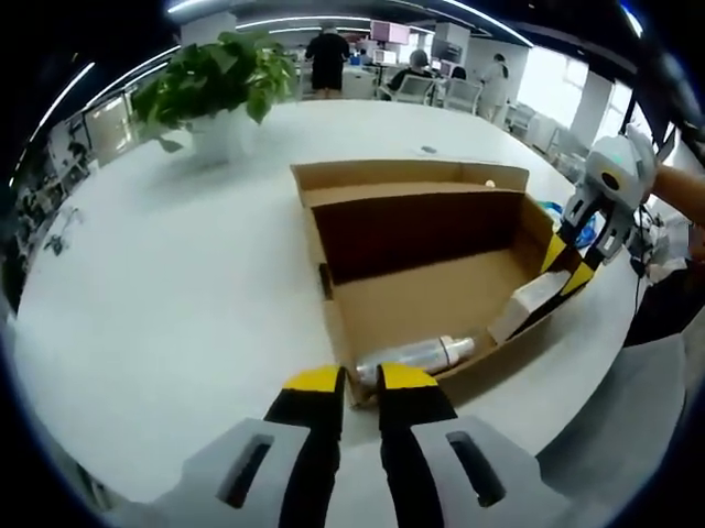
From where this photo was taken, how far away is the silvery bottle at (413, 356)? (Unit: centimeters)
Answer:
Close to 17.1 centimeters.
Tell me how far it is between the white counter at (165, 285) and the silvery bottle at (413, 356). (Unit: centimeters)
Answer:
I'd say 30.1 centimeters.
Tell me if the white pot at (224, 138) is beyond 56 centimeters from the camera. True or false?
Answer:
False.
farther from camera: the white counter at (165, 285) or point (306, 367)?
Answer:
The white counter at (165, 285) is the more distant one.
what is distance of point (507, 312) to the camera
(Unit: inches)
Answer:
The depth is 7.4 inches.
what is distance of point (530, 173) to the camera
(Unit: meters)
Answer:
I'd estimate 0.551 meters.
